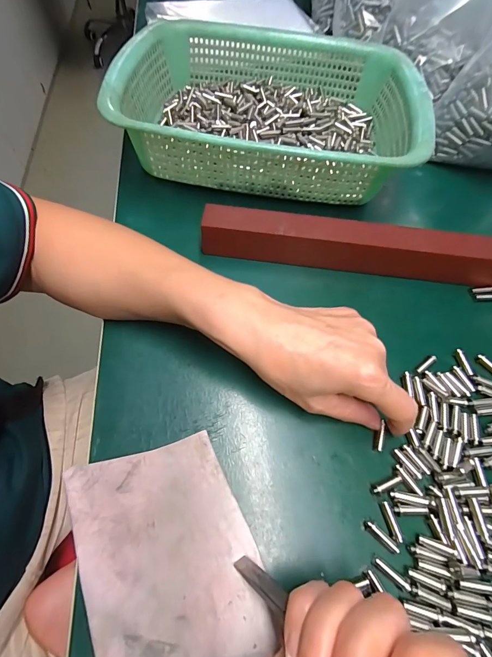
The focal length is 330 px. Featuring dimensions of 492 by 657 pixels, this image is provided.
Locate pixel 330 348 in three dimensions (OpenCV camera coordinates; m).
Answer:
(0.049, 0.010, 0.196)

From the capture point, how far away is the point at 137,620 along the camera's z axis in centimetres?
18.1

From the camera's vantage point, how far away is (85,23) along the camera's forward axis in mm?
1708

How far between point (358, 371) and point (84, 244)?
0.205 meters

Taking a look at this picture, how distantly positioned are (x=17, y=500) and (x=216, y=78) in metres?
0.502

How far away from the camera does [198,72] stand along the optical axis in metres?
0.377

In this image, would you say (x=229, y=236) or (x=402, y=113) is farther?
(x=402, y=113)

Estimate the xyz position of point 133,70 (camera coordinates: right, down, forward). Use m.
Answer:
(-0.110, -0.253, 0.298)

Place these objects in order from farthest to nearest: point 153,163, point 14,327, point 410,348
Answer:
point 14,327 → point 153,163 → point 410,348

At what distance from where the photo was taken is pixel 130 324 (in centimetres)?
25.6

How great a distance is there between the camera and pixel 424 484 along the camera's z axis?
220 millimetres

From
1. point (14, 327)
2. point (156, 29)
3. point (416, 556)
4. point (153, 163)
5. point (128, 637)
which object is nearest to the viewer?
point (128, 637)

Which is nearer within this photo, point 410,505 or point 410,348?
point 410,505

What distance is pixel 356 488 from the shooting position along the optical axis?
0.220 metres

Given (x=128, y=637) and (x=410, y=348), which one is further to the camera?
(x=410, y=348)

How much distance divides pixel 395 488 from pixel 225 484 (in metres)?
0.107

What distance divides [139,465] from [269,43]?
0.449m

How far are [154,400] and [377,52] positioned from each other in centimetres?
43.4

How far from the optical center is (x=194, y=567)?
19.4 centimetres

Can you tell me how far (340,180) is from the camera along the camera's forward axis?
11.44 inches

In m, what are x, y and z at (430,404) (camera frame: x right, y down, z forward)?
(0.132, 0.052, 0.244)

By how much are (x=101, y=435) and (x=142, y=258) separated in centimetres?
12.2

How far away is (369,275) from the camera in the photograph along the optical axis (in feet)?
0.969
